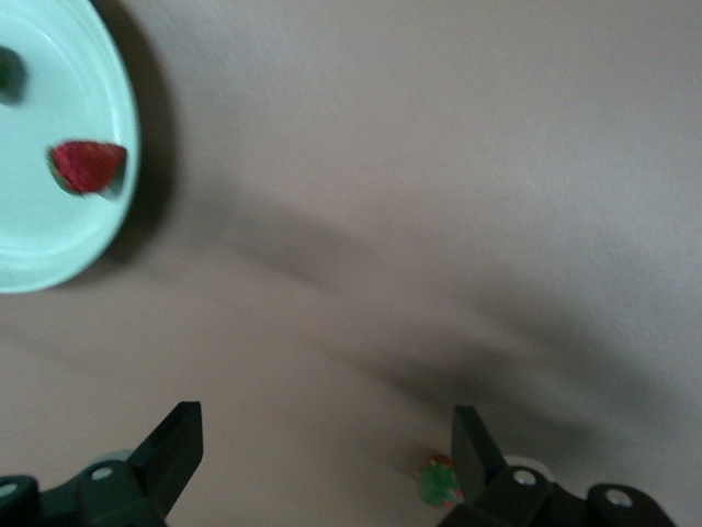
Operator question: is the plate at pixel x=77, y=88 to the gripper's left in this view?
(1) Yes (2) No
(1)
Where's the red strawberry at pixel x=83, y=165 relative to the claw, left or right?
(1) left (2) right
(1)
Teleop check — nudging the hand 10 cm forward, would it still be short of the red strawberry at pixel x=83, y=165?
(1) No (2) Yes
(1)
